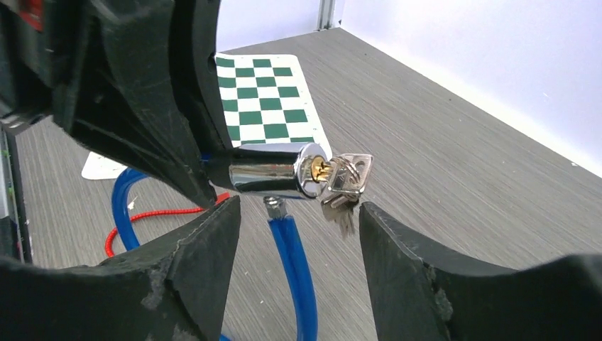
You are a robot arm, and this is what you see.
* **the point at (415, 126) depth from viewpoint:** 525mm
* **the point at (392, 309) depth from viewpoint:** 94mm
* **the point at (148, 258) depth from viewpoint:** 76mm
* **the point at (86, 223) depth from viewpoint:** 343mm
